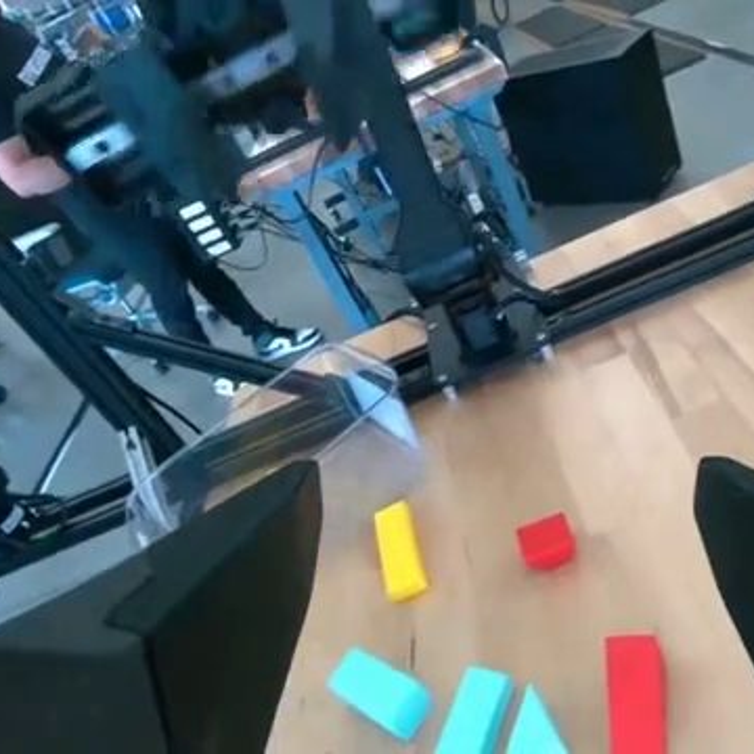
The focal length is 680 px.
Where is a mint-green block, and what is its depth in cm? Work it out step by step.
Pixel: (382, 692)
Edge pixels: (339, 664), (423, 720)
Apparent size = √((423 - 339)² + (720 - 664)²) = 101 px
Physical size ≈ 6.8 cm
Depth = focal length · physical size / apparent size = 680 · 6.8 / 101 = 45.8 cm
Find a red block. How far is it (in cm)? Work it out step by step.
Pixel: (637, 679)
Edge pixels: (608, 696), (664, 693)
Apparent size = √((664 - 608)² + (696 - 693)²) = 56 px
Physical size ≈ 3.2 cm
Depth = focal length · physical size / apparent size = 680 · 3.2 / 56 = 38.9 cm
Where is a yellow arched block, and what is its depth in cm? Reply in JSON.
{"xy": [401, 556], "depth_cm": 53.9}
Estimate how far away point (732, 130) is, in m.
2.771
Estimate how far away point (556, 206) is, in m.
2.748
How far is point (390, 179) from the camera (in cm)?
59.8
